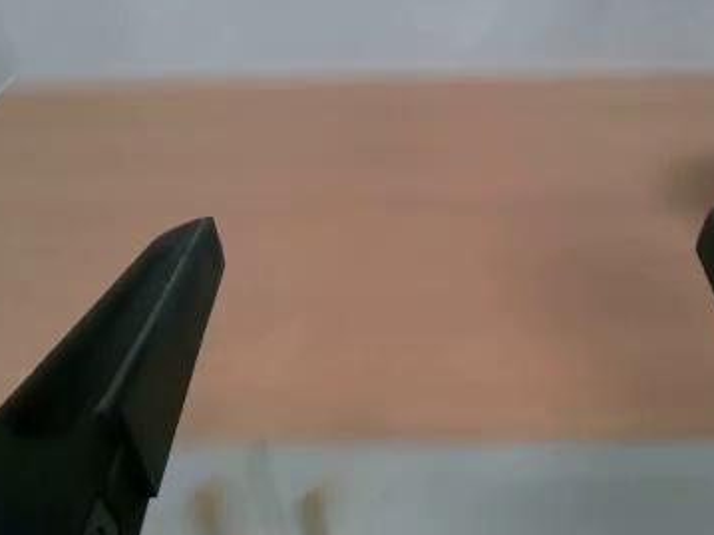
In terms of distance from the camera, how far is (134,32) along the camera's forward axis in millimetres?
893

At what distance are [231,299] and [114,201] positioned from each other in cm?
21.6

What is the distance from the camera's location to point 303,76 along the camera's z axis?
0.92 metres

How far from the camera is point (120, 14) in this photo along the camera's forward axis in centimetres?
87.9

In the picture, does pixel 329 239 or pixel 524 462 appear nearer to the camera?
pixel 524 462

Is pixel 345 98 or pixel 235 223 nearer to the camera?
pixel 235 223

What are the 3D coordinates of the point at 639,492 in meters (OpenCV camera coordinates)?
(0.221, 0.176, 0.488)

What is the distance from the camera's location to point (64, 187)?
0.70m

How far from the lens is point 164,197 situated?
676 mm

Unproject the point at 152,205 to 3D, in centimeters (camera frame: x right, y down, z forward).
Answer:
(-20.4, -6.2, 66.6)

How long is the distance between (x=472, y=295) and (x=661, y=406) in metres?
0.17

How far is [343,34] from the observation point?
0.88m

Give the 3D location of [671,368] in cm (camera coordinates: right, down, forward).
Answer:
(23.1, 7.5, 45.6)

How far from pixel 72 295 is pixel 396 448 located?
31.1 cm

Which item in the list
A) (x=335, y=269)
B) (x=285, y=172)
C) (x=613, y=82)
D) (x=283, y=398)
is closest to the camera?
(x=283, y=398)

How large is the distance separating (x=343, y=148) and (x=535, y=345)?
1.197 ft

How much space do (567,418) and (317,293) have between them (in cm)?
22.7

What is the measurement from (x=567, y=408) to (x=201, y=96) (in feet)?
2.16

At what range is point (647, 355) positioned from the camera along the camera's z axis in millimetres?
468

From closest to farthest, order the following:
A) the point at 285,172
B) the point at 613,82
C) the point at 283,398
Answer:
the point at 283,398 → the point at 285,172 → the point at 613,82

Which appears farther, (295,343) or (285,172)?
(285,172)

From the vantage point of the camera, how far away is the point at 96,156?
75.8 cm

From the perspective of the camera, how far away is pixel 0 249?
0.62 metres
